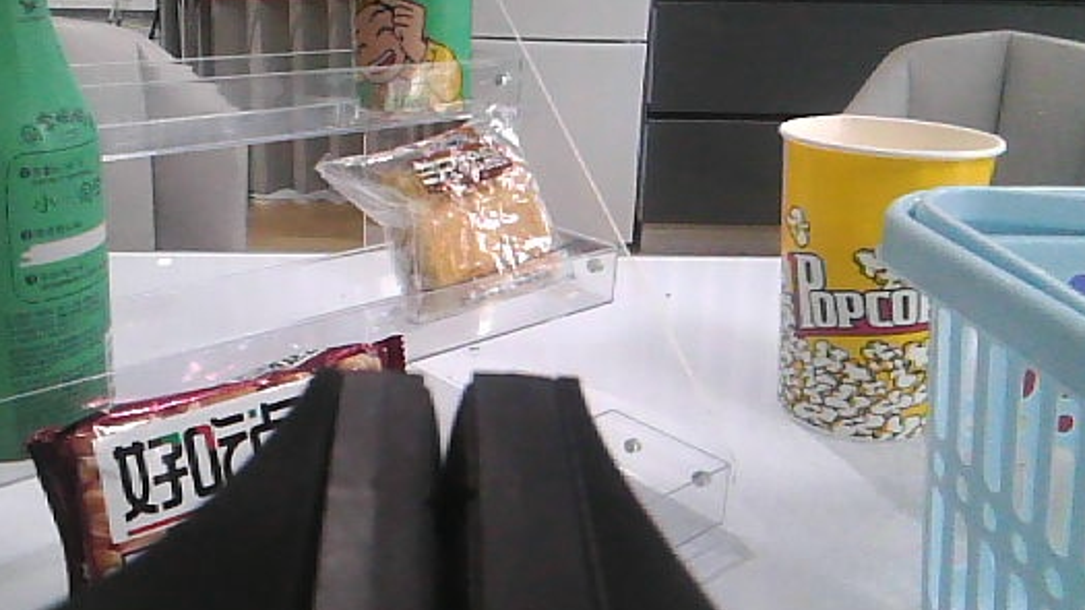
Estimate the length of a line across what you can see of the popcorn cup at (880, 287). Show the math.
Physical size ≈ 19.8 cm
Endpoints: (870, 439), (893, 119)
Size in the image = √((893 − 870)² + (439 − 119)²) = 321 px
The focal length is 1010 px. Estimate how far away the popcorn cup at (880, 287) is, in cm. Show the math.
Distance = focal length × physical size / size in the image = 1010 × 19.8 / 321 = 62.3 cm
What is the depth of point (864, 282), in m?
0.574
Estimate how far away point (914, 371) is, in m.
0.589
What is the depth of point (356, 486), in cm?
9.0
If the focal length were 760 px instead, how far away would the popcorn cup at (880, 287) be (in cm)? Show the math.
Distance = focal length × physical size / size in the image = 760 × 19.8 / 321 = 46.9 cm
